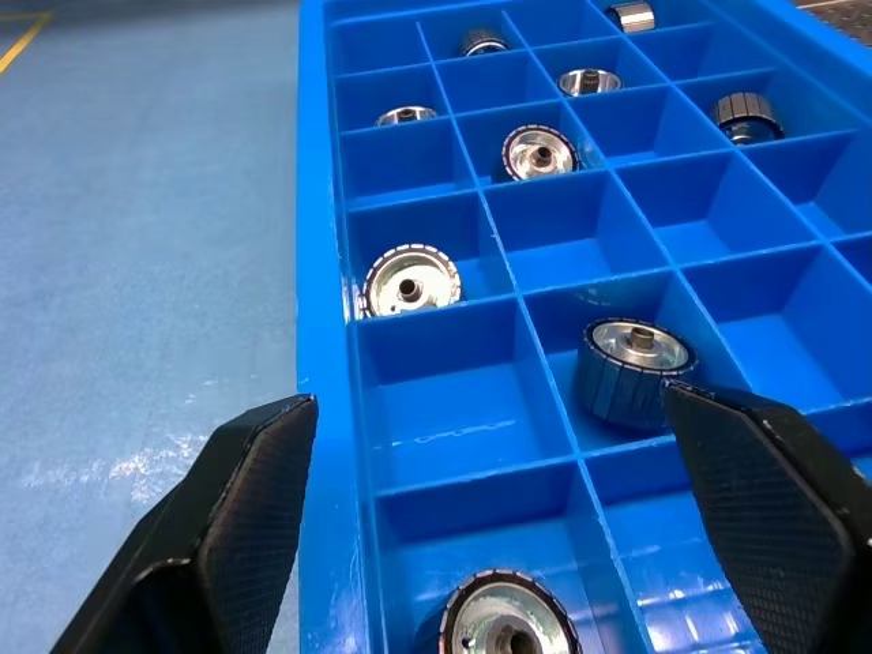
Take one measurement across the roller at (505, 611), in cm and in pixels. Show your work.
True size ≈ 2.8 cm
Endpoints: (444, 611), (564, 611)
Size in pixels = 564 − 444 = 120 px
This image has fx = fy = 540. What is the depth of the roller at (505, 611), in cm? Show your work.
Distance = focal length × true size ÷ size in pixels = 540 × 2.8 ÷ 120 = 12.6 cm
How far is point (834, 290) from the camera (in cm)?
17.9
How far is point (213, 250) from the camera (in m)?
0.253
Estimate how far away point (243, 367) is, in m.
0.211
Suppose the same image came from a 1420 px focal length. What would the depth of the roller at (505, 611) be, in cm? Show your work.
Distance = focal length × true size ÷ size in pixels = 1420 × 2.8 ÷ 120 = 33.1 cm
